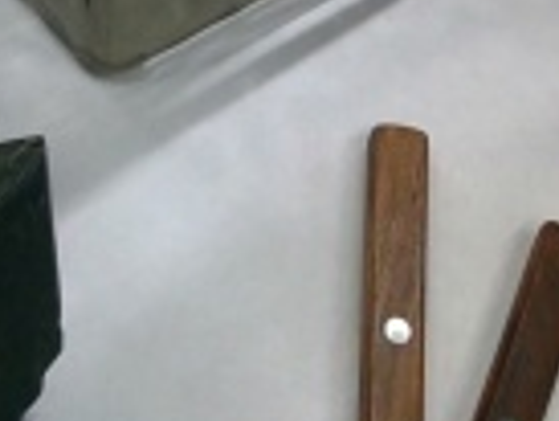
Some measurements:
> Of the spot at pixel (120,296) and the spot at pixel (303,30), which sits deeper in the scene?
spot at pixel (303,30)
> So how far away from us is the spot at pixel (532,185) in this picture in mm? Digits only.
249
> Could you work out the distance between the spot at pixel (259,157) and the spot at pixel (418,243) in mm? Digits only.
49
